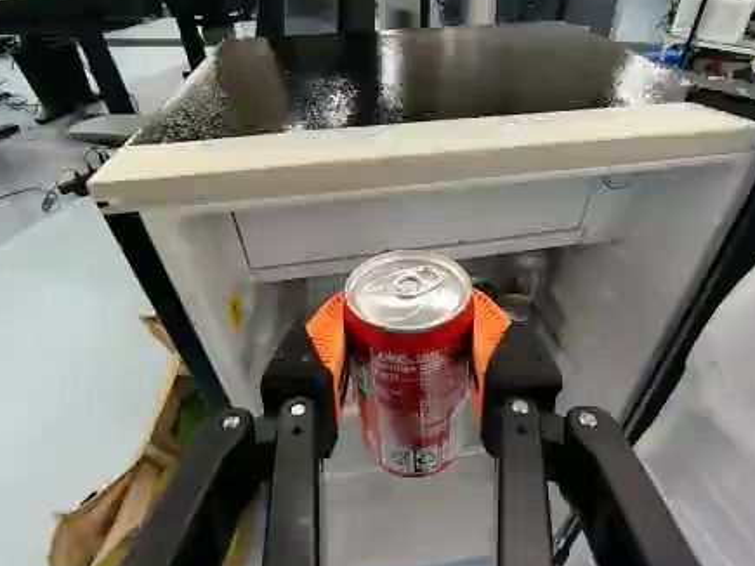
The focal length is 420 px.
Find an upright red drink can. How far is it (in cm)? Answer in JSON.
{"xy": [413, 389], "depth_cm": 17.5}
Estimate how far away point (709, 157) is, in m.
0.286
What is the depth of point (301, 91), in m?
0.361
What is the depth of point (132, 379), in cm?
105.8
